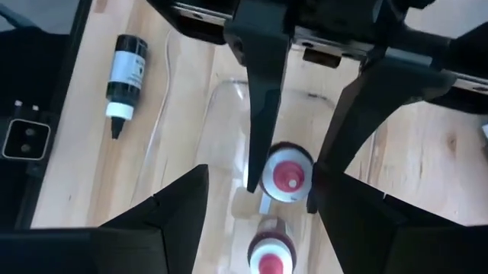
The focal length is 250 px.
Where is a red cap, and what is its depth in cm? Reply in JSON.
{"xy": [288, 174], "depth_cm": 12.1}
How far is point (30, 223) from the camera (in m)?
0.290
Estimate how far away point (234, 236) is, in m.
0.255
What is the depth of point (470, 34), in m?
0.103
